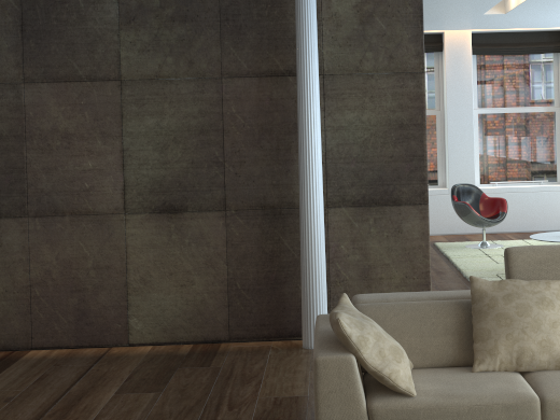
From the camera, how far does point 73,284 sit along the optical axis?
7.40m

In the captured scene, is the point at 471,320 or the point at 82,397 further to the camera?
the point at 82,397

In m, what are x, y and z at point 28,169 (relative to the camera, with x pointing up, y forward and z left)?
(0.31, 7.35, 1.87)

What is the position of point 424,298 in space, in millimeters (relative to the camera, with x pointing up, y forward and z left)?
(-463, 4977, -755)

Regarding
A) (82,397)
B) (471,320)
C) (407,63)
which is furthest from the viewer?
(407,63)

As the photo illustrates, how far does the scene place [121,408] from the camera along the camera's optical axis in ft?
18.9

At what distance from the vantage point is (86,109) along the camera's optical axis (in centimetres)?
729

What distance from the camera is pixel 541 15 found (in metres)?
11.9

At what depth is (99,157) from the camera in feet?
24.0

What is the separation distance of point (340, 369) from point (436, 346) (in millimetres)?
721

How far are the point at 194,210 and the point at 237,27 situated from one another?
4.66ft

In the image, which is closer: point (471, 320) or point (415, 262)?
point (471, 320)

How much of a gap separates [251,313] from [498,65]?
322 inches

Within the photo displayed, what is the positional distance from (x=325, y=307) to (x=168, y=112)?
1.87 metres

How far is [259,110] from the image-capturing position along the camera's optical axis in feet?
23.7

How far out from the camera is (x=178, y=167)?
729 cm

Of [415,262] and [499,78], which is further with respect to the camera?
[499,78]

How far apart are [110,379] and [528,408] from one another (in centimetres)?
315

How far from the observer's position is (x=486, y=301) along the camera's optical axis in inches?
186

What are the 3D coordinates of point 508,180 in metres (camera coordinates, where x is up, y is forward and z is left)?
(0.44, 14.22, -3.46)

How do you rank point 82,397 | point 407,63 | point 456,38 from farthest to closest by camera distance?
point 456,38
point 407,63
point 82,397

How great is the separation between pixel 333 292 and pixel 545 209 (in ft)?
24.6

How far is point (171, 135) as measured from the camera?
23.9 feet
